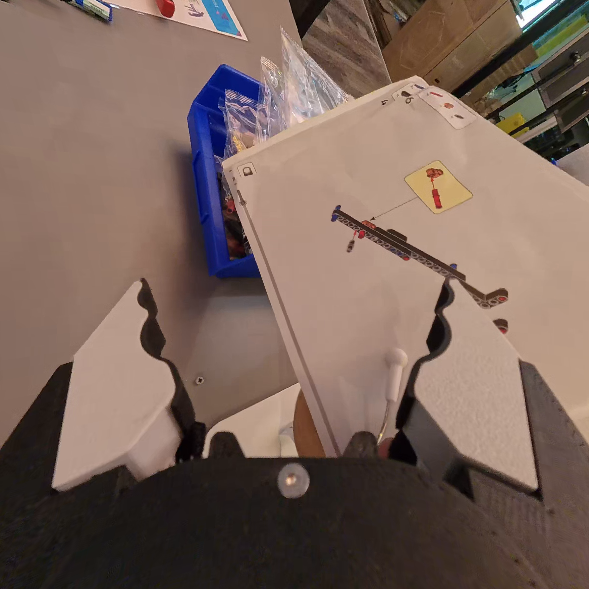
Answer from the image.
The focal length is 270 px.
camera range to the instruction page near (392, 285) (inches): 6.4
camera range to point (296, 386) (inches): 13.7
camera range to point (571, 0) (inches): 38.8
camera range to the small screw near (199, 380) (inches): 11.2
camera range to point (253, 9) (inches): 21.0
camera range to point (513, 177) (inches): 6.6
